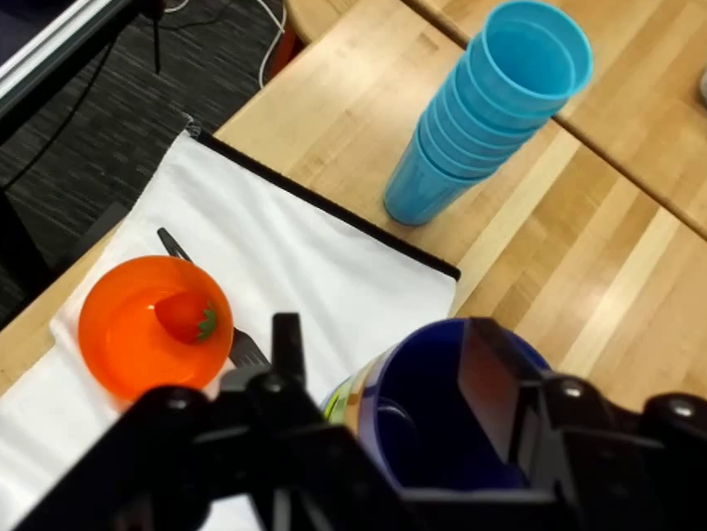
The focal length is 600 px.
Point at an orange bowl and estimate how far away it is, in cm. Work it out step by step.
Pixel: (123, 347)
Edges: (77, 348), (230, 306)
Size in pixels = sqrt((230 - 77)**2 + (348 - 306)**2) = 159 px
True size ~ 12.2 cm
Depth = focal length * true size / size in pixels = 600 * 12.2 / 159 = 46.0 cm
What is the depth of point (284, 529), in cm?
10.3
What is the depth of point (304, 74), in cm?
62.1
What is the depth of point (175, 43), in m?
1.73
